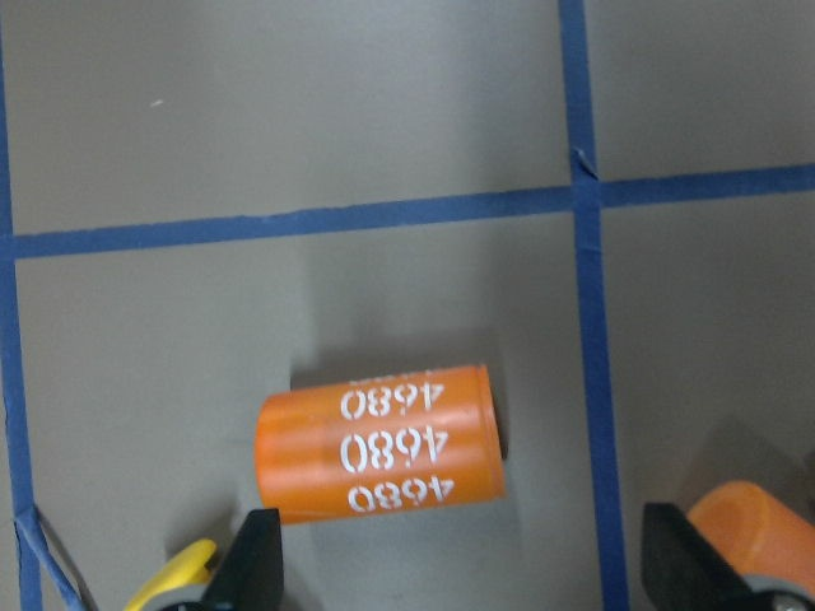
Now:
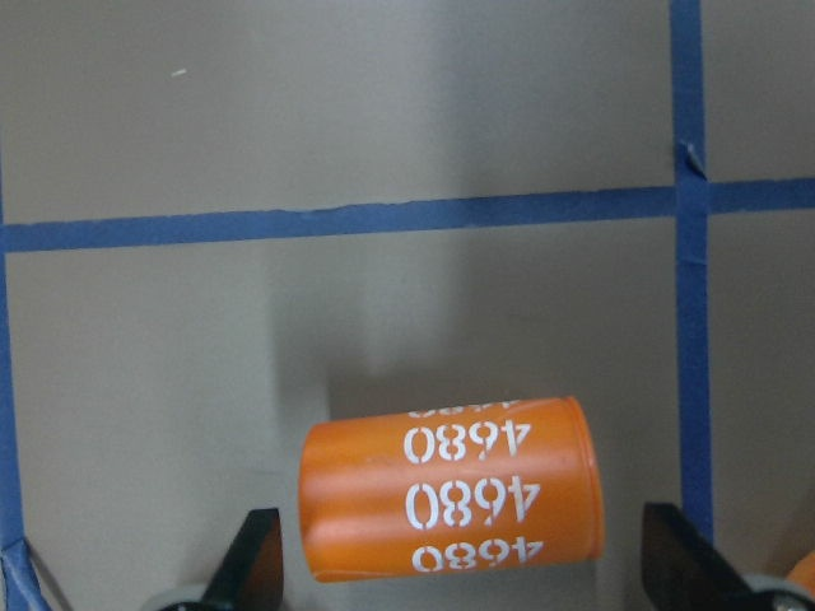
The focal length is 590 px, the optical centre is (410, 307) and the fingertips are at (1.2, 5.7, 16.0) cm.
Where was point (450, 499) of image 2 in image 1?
[376, 447]
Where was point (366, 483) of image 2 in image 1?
[309, 437]
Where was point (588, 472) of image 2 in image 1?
[488, 421]
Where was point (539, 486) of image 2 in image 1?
[447, 434]
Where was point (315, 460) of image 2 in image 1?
[269, 421]
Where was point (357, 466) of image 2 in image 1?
[303, 424]
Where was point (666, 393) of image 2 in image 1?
[572, 363]
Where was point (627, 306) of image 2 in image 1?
[535, 288]
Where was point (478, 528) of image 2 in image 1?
[399, 470]
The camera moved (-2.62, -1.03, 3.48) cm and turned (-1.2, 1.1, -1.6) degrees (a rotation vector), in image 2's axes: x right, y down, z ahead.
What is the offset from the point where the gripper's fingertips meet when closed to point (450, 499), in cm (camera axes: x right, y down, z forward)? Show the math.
Same point in image 1: (376, 447)
Lens distortion: small
With the camera's turn undone = (376, 447) rotated by (1.2, -1.1, 1.6) degrees = (361, 433)
Parallax in x = 361 - 450 = -89 px
Pixels from centre = 361 - 410 = -49 px
Depth = (focal length * move right - pixels from centre * move ahead) / parallax = (590 * (-2.62) - (-49) * 3.48) / (-89) = (-1545.8 - (-170.52)) / (-89) = -1375.28 / (-89) = 15.5 cm
Right of the camera = (x - centre x) * depth / focal length = (450 - 410) * 15.5 / 590 = 1.1 cm
Down from the camera = (y - centre y) * depth / focal length = (499 - 307) * 15.5 / 590 = 5.0 cm
Offset = (right, down, depth) - fingertips = (1.1, 5.0, 15.5) - (1.2, 5.7, 16.0) = (-0.1, -0.7, -0.5) cm
Between the fingers? yes
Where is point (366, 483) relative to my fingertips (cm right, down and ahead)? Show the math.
Same point in image 1: (309, 437)
Lens distortion: small
With the camera's turn undone = (309, 437) rotated by (1.2, -1.1, 1.6) degrees = (294, 422)
Parallax in x = 294 - 366 = -72 px
Pixels from centre = 294 - 410 = -116 px
Depth = (focal length * move right - pixels from centre * move ahead) / parallax = (590 * (-2.62) - (-116) * 3.48) / (-72) = (-1545.8 - (-403.68)) / (-72) = -1142.12 / (-72) = 15.9 cm
Right of the camera = (x - centre x) * depth / focal length = (366 - 410) * 15.9 / 590 = -1.2 cm
Down from the camera = (y - centre y) * depth / focal length = (483 - 307) * 15.9 / 590 = 4.7 cm
Offset = (right, down, depth) - fingertips = (-1.2, 4.7, 15.9) - (1.2, 5.7, 16.0) = (-2.4, -1.0, -0.1) cm
Between the fingers? maybe
